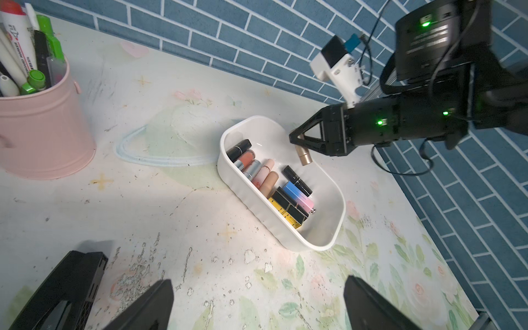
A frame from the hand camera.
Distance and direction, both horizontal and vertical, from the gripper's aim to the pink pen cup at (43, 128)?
Left 21.0 centimetres / up 4.6 centimetres.

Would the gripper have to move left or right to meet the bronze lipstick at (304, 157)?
Right.

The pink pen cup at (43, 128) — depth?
18.0 centimetres.

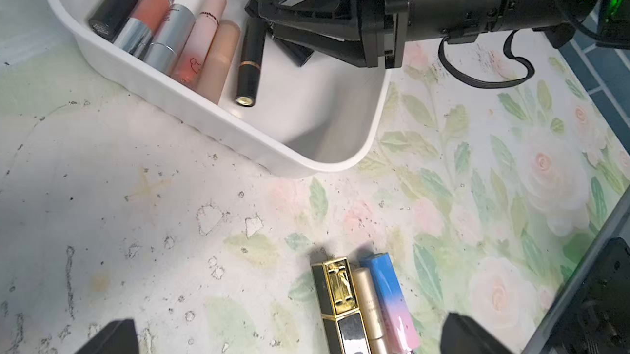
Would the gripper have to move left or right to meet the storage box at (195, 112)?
Left.

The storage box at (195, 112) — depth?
23.0 centimetres.

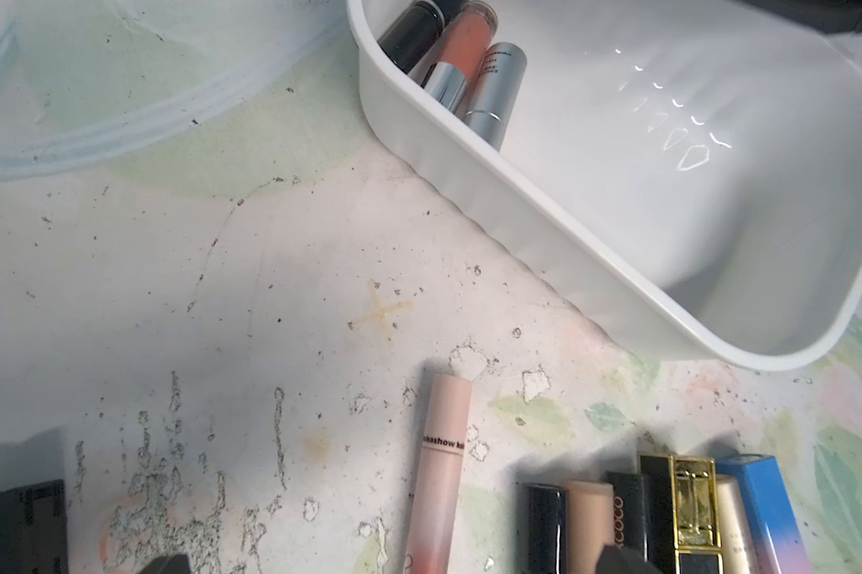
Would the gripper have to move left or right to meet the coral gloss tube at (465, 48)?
Right.

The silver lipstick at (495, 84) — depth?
23.4 centimetres.

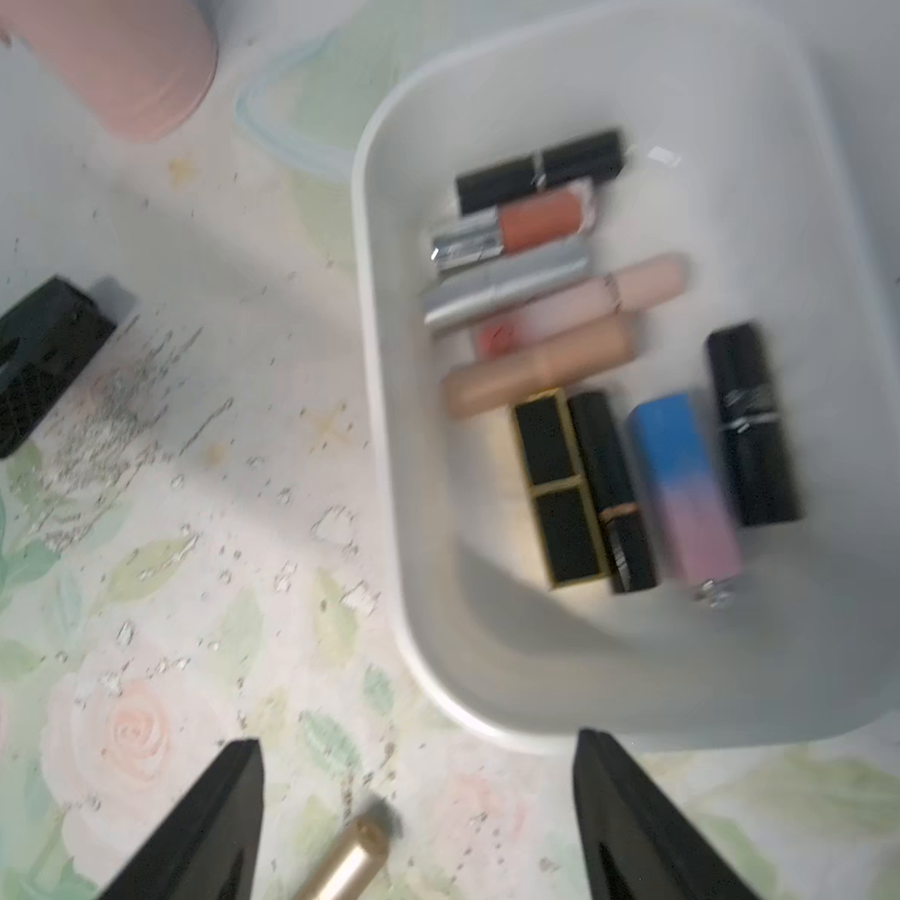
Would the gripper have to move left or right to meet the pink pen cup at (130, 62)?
Left.

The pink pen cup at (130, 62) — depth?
28.1 centimetres.

